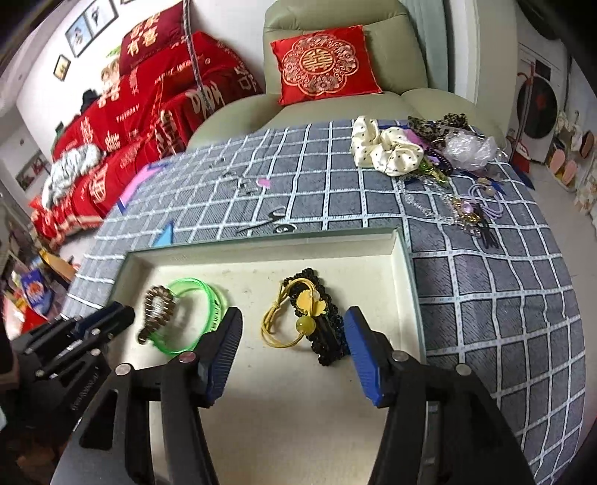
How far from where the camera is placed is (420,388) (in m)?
0.056

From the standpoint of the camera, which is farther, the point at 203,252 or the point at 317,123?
the point at 317,123

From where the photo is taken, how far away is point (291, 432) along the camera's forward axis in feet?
0.403

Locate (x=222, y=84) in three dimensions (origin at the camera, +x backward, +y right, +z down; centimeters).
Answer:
(-92.0, -36.6, -89.5)

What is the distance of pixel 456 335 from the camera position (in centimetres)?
13.4

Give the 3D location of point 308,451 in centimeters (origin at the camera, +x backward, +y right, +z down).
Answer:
(-11.3, 1.1, 13.3)

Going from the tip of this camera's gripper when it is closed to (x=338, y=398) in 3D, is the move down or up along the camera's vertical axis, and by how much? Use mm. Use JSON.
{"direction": "down", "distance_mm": 61}

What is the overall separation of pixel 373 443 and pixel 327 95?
0.941 m

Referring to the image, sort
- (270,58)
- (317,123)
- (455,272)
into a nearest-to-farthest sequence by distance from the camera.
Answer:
1. (455,272)
2. (317,123)
3. (270,58)

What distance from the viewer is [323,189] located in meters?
0.251

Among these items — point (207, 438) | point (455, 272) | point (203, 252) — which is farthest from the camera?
point (203, 252)

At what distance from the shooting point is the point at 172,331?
0.187 m

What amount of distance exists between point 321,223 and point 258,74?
60.48 inches

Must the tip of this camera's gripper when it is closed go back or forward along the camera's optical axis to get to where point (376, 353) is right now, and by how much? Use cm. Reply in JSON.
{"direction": "back", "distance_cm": 5.1}

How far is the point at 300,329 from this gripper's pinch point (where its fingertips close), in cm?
2.5

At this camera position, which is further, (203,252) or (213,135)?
(213,135)

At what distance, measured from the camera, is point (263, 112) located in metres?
0.707

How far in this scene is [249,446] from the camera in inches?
4.75

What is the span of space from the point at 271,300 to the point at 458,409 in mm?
156

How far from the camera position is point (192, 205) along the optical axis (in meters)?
0.296

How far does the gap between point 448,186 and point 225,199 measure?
279 millimetres

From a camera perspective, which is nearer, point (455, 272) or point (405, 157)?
point (455, 272)

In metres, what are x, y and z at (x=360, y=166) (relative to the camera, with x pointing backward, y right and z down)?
(-0.259, 0.084, -0.110)

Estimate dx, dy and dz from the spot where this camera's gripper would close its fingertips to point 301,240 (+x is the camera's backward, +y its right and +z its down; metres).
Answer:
(-0.052, 0.006, -0.048)

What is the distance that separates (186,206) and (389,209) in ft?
0.872

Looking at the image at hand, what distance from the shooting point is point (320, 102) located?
0.694 metres

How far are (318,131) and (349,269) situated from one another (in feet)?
0.861
